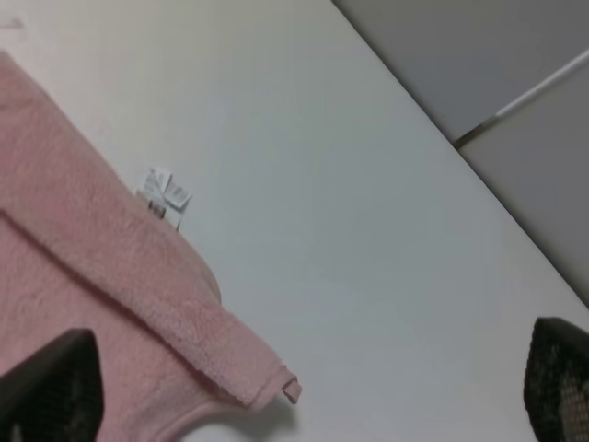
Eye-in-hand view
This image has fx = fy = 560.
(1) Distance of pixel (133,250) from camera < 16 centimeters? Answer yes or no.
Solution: no
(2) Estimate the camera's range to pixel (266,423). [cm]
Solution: Around 30.5 centimeters.
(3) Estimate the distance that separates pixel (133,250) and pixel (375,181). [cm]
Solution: Around 17.5 centimeters.
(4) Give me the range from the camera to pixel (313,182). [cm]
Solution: About 35.7 centimeters from the camera.
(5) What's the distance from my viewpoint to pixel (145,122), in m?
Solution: Somewhere near 0.323 meters.
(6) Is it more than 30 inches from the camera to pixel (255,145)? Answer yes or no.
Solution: no
